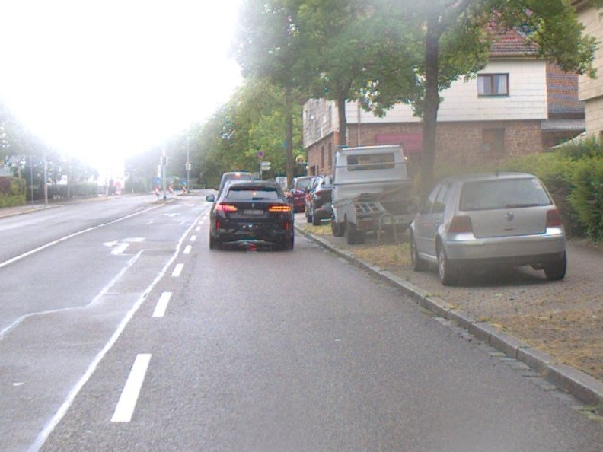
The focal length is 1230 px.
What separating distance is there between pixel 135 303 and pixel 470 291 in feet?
14.0

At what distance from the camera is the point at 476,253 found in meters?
16.3

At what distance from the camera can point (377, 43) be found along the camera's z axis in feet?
107

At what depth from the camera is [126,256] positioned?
2529cm

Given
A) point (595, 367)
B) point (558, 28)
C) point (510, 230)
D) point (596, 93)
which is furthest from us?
point (596, 93)

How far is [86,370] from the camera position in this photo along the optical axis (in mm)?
9868

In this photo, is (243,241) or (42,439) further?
(243,241)

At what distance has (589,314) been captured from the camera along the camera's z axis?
494 inches

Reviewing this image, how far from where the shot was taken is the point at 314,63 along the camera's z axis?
3279 centimetres

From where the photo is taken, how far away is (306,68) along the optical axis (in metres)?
32.9

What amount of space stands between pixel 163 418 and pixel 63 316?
6.37 meters

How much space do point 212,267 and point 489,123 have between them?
3933 cm

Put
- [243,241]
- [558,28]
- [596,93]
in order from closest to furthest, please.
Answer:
[558,28]
[243,241]
[596,93]

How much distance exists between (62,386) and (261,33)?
80.6 ft

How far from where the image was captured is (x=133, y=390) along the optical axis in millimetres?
8899

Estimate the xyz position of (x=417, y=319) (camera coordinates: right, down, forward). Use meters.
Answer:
(1.30, 0.99, 13.77)

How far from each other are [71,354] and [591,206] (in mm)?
14030

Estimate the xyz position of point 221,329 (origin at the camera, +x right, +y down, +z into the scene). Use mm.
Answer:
(-808, 995, 12547)

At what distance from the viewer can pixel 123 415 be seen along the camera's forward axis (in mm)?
7939

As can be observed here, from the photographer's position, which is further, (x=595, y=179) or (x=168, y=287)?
(x=595, y=179)

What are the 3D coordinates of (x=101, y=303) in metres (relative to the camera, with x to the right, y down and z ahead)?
(-2.49, 0.92, 15.38)

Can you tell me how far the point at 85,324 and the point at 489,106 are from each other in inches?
1885

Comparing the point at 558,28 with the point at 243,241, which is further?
the point at 243,241
